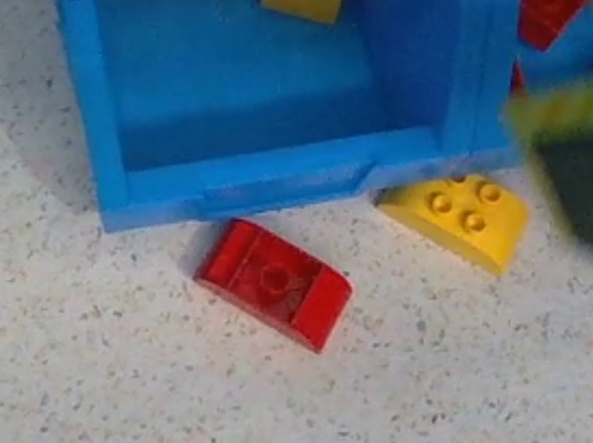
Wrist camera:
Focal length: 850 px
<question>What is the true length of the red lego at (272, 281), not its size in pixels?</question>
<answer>6.1 cm</answer>
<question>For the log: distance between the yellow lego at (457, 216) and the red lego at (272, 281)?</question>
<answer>8.7 cm</answer>
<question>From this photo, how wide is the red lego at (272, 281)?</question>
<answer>3.5 cm</answer>
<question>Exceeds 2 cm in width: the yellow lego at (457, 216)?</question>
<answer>yes</answer>
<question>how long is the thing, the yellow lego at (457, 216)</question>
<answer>5.1 cm</answer>
